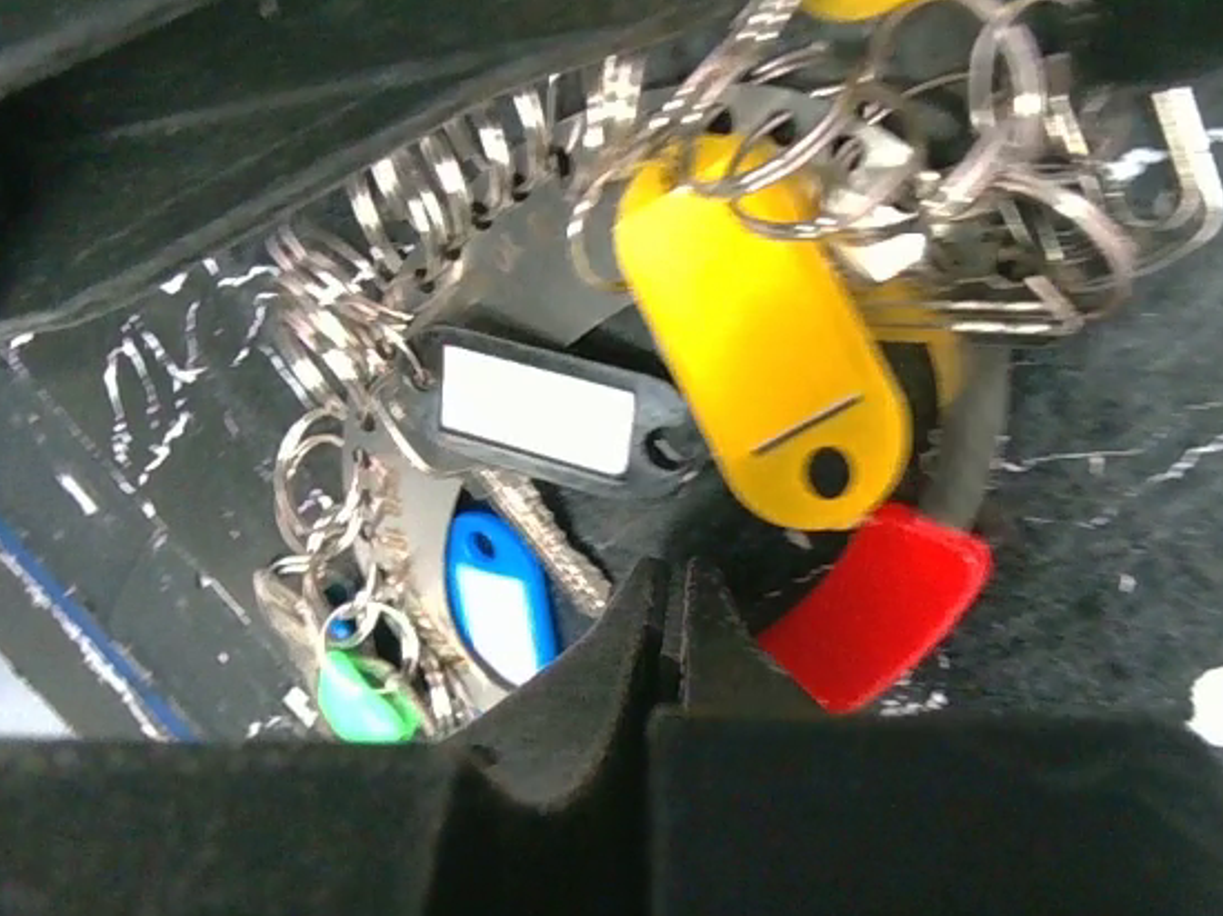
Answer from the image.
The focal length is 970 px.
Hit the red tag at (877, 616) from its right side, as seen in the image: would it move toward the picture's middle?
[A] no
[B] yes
[B] yes
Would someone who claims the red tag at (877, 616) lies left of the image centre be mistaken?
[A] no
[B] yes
[B] yes
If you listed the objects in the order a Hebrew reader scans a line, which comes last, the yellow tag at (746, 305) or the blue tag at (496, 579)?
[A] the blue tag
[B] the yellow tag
[A] the blue tag
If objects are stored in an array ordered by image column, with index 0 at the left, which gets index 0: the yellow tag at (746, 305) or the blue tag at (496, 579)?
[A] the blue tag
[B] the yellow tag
[A] the blue tag
